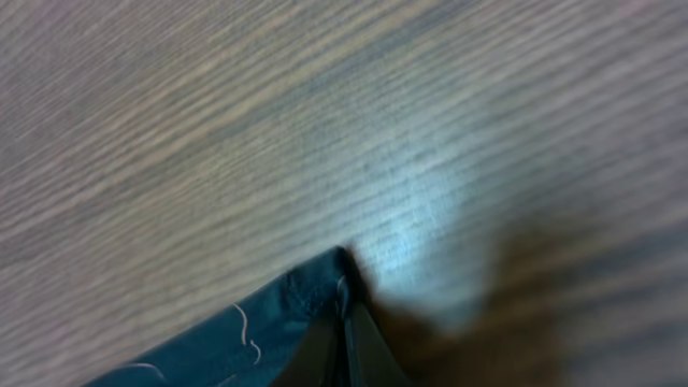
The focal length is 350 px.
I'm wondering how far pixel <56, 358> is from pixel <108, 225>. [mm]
58 mm.
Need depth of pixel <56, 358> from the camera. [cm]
14.1 cm.
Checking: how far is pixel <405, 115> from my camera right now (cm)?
10.8 cm.
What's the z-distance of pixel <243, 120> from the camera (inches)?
5.0 in.
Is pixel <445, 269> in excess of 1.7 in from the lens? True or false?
True.
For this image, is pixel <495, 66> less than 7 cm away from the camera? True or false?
False.
